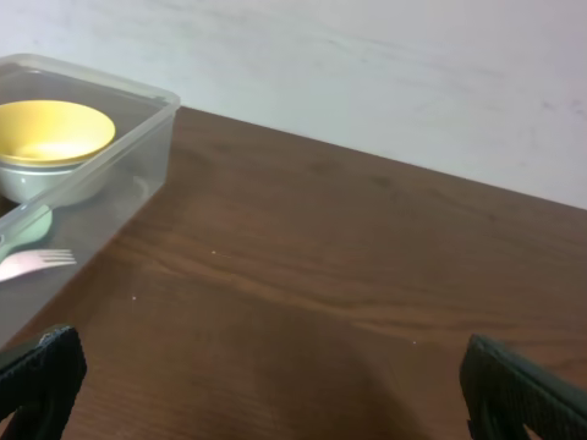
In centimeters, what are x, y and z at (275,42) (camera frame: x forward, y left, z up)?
(53.6, 2.4, 24.2)

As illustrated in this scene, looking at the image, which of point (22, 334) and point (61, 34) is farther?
point (61, 34)

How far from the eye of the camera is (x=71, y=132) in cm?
38.3

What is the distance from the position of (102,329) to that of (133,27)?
46.3 centimetres

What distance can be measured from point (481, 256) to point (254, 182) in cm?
26.9

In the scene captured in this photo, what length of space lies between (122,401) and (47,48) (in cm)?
59.0

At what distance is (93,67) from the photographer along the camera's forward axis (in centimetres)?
59.7

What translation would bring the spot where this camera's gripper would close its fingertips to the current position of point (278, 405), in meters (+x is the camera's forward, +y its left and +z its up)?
(0.162, 0.003, -0.086)

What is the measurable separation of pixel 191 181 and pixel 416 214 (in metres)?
0.274

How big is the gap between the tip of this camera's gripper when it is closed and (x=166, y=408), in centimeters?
18.0

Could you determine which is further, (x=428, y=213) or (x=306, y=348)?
(x=428, y=213)

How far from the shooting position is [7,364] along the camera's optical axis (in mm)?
75

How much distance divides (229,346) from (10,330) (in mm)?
145

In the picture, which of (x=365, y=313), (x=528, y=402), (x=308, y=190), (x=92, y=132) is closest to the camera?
(x=528, y=402)

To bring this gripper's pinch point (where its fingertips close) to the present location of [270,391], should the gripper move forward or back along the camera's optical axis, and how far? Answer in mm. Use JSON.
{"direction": "forward", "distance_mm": 169}

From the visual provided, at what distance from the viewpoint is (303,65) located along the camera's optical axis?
0.547 m

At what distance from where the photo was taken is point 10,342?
0.814 feet

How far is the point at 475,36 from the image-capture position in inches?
19.71

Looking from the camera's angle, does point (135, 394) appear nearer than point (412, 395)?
Yes

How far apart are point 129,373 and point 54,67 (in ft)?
1.040

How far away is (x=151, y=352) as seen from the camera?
0.267 meters

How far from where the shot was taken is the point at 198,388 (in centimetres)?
25.4

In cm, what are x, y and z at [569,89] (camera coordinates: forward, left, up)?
(52.0, -34.7, 16.5)

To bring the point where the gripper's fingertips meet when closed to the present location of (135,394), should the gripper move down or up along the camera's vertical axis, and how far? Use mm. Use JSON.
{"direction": "down", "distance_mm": 75}

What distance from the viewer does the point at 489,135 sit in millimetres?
565

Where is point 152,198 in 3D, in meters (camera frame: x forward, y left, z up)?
(0.409, 0.149, 0.023)

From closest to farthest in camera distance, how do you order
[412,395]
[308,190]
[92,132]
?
[412,395], [92,132], [308,190]
